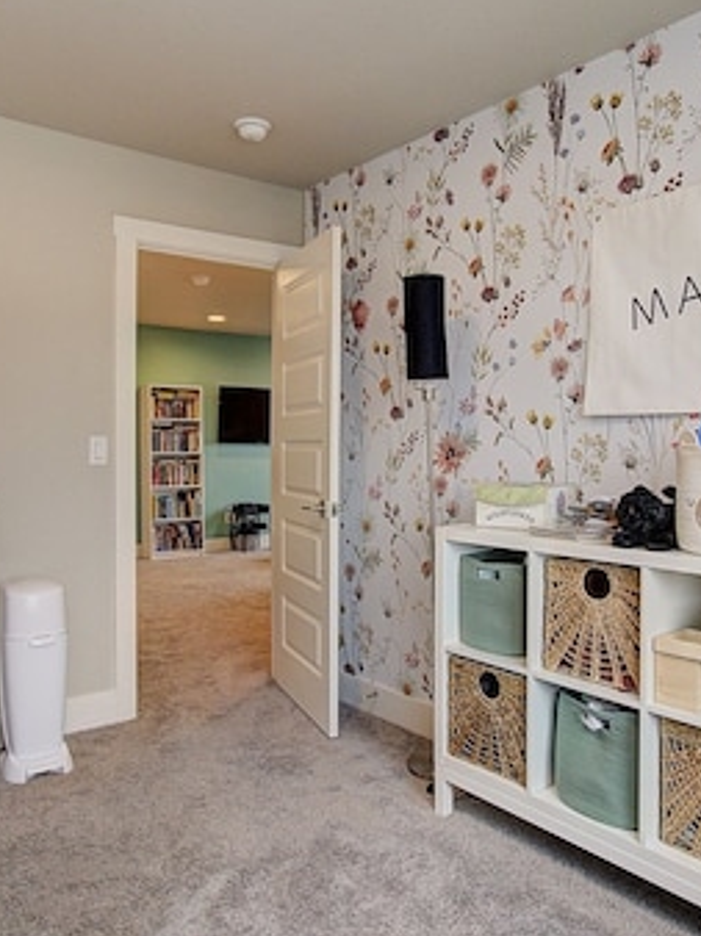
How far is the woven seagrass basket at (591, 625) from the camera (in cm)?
187.6
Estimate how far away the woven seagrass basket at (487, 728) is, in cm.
213.7
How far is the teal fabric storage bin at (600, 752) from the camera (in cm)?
186.1
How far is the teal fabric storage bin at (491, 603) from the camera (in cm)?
215.0
